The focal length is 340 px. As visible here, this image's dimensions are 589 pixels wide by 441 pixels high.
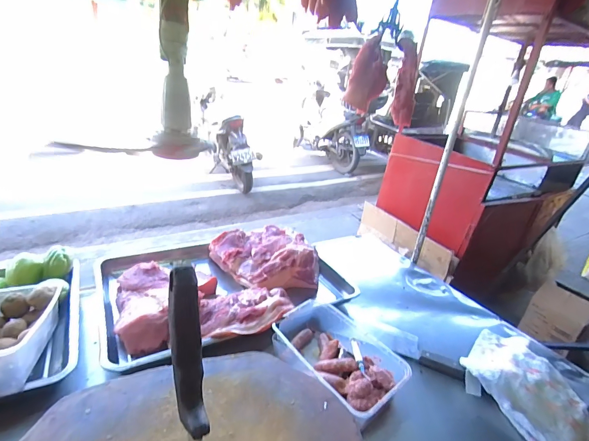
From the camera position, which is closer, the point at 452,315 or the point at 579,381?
the point at 579,381

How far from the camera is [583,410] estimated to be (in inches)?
25.41

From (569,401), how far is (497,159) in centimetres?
111.8

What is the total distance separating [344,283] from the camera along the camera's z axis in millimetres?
897

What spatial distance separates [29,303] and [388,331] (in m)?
0.765

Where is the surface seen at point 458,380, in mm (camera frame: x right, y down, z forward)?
(332, 323, 680)

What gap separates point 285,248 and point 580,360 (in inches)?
62.06

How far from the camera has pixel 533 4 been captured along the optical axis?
134.5 centimetres

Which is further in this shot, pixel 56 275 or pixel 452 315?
pixel 452 315

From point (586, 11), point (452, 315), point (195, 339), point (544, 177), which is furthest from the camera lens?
point (544, 177)

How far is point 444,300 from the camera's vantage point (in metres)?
0.967

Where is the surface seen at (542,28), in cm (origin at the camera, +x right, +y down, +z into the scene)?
(92.1, -71.3, 125.1)

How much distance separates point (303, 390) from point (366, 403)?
0.384ft

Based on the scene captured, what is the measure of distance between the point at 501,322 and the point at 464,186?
95.8cm

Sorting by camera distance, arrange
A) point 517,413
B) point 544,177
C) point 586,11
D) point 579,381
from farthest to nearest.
point 544,177 → point 586,11 → point 579,381 → point 517,413

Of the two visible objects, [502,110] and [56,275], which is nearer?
[56,275]

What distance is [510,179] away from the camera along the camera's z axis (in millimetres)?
1811

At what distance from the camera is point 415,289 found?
0.983 m

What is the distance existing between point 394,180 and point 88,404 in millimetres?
1831

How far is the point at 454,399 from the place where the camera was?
2.163ft

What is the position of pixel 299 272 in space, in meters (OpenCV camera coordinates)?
(0.013, 0.138, 0.888)

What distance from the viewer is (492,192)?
1794 millimetres

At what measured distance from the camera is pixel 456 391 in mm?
670
